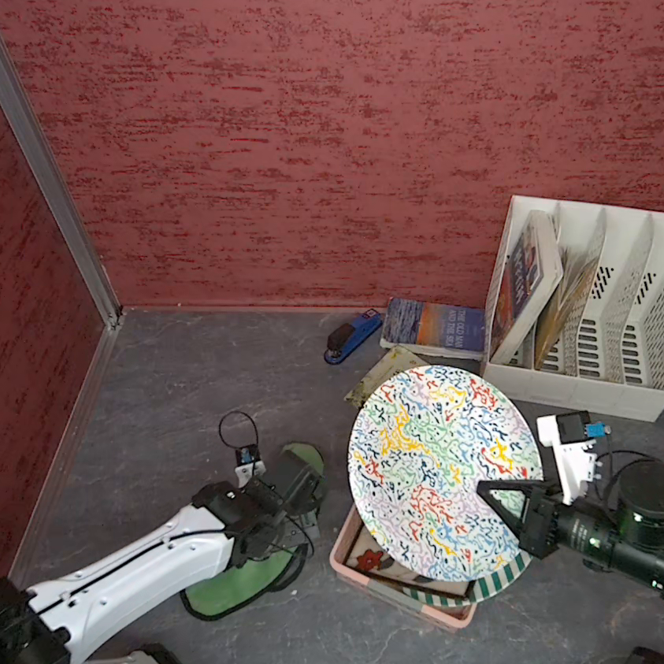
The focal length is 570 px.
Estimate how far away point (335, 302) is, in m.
1.26
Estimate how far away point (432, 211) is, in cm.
107.5
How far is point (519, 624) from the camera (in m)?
0.83
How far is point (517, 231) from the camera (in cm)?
109.2
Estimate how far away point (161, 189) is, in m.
1.04
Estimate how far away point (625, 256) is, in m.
1.09
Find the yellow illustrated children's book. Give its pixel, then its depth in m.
(574, 285), 0.963 m
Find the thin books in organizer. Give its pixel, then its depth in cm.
(535, 265), 97.6 cm
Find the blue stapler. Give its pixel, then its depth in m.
(350, 337), 1.136 m
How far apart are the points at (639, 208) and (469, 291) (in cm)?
35.9
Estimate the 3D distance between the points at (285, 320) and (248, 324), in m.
0.08
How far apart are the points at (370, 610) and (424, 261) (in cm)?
67.3
